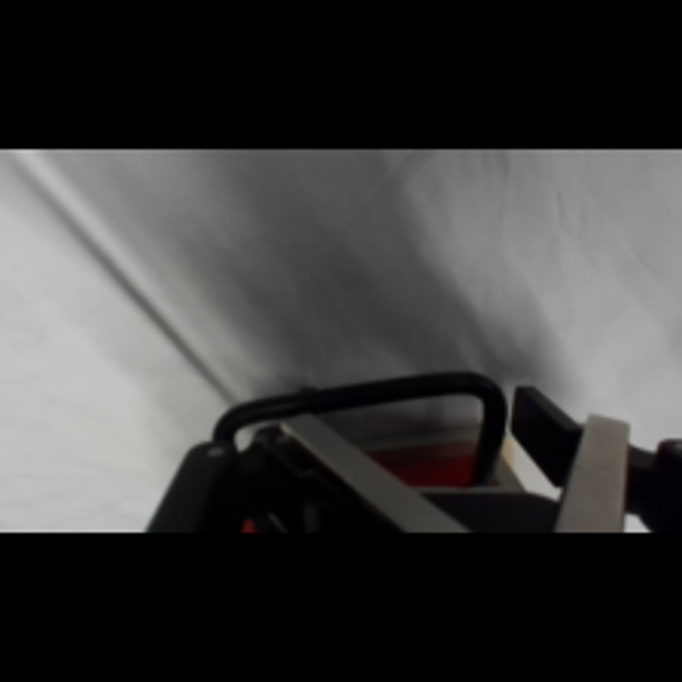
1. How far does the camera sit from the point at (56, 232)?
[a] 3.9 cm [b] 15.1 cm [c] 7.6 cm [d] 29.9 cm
[b]
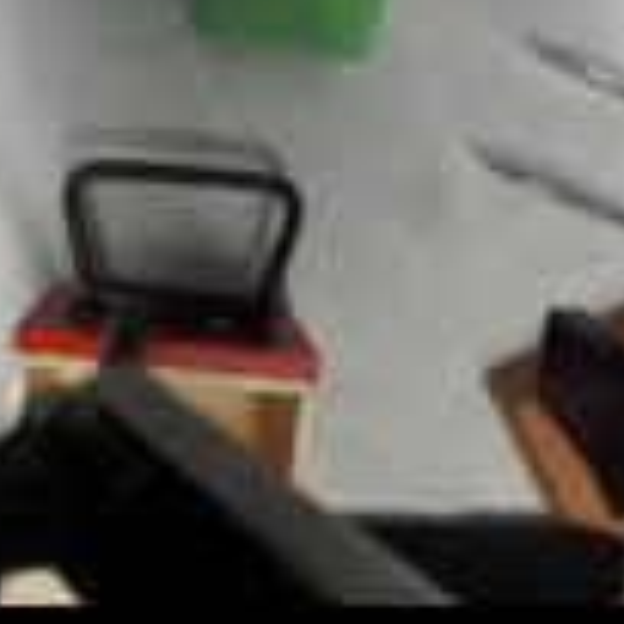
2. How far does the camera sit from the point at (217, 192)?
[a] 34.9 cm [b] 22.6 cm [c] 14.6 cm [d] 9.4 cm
[a]
